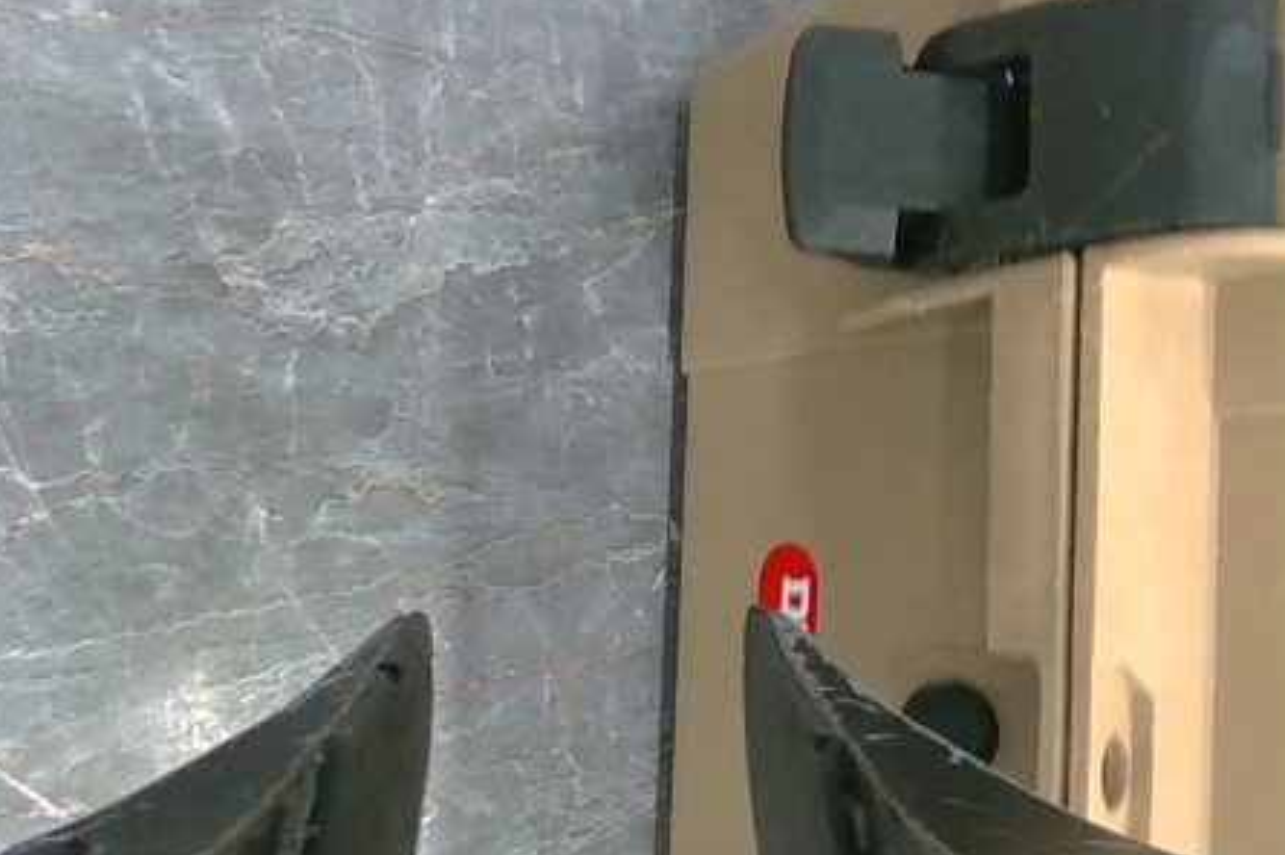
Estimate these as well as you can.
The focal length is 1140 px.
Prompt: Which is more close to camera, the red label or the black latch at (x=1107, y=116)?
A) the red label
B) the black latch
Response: B

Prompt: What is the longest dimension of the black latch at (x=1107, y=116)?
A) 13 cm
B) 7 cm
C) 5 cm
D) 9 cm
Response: D

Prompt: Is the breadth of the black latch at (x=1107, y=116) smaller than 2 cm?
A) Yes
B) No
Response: B

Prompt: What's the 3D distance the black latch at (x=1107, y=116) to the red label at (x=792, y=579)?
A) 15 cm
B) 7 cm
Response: A

